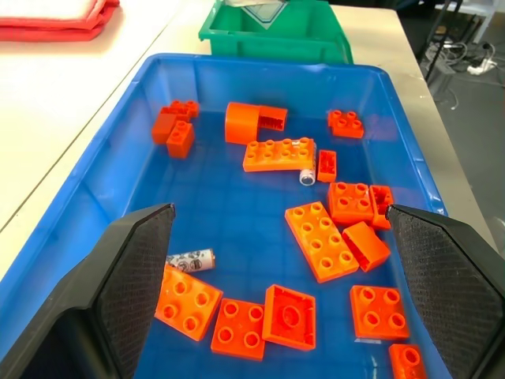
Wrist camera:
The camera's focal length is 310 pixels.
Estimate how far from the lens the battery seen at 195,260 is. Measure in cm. 20 cm
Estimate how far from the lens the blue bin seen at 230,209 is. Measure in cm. 25 cm
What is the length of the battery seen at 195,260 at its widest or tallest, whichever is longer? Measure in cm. 3 cm
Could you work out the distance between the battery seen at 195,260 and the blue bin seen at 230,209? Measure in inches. 2 in
